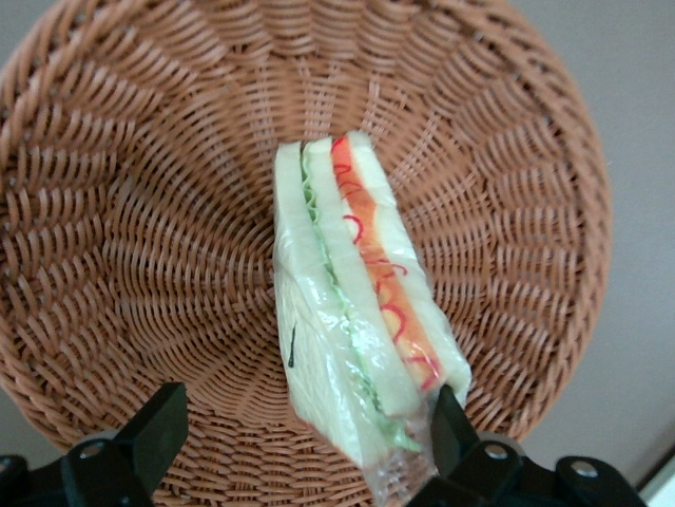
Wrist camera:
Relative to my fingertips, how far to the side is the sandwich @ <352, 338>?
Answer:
Maybe 1.6cm right.
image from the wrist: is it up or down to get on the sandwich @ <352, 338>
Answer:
Up.
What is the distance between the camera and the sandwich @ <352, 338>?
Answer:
About 14.5cm.
